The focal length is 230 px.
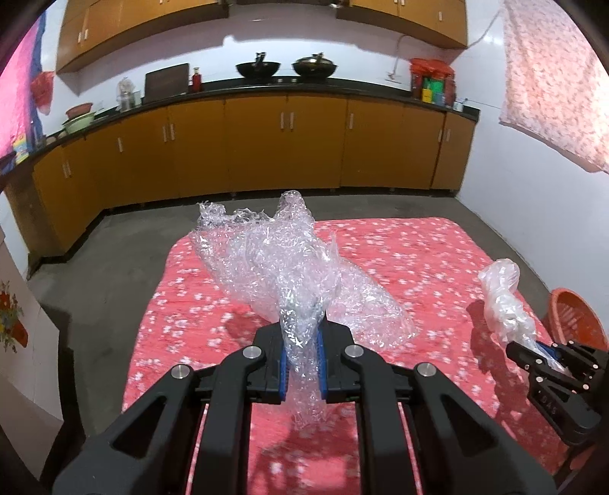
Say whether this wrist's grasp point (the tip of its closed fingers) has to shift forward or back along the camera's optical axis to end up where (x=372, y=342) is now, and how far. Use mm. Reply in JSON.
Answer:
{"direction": "back", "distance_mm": 20}

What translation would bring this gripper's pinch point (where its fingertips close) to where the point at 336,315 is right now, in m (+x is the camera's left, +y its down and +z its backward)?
(-0.017, 0.001, 0.010)

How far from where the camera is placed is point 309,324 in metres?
0.096

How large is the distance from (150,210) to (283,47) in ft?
5.331

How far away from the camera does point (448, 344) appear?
0.211 meters

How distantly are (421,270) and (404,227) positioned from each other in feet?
0.385

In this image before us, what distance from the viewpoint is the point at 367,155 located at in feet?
4.831

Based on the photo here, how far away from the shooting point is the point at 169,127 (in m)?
1.139

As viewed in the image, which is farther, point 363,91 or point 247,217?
point 363,91

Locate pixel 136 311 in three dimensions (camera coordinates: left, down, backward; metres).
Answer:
(0.710, 0.269, -0.776)

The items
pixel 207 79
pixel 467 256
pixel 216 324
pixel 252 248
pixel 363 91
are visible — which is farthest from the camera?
pixel 207 79

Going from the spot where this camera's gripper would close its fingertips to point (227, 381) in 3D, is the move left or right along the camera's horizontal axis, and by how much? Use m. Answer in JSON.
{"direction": "left", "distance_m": 0.023}

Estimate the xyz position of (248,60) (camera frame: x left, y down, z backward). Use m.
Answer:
(0.438, -1.461, -1.360)

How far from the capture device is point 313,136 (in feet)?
4.431

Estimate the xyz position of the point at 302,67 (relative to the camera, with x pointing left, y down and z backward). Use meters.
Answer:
(0.016, -1.202, -1.230)

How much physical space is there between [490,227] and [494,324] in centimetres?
179.5

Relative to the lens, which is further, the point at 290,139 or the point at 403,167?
the point at 403,167

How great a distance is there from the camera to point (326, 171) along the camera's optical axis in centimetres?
151.3

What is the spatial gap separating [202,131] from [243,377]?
150.0 centimetres

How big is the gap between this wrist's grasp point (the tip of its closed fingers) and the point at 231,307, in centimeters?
15.0

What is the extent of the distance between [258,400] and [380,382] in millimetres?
39

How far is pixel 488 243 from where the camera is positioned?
1237mm

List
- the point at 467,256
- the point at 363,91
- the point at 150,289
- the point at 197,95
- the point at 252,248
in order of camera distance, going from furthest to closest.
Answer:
the point at 363,91
the point at 197,95
the point at 150,289
the point at 467,256
the point at 252,248

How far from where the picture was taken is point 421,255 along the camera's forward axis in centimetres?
33.6

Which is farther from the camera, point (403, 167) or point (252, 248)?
point (403, 167)

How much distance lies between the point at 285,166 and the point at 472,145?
1.563 meters

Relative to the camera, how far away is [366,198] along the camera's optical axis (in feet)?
5.294
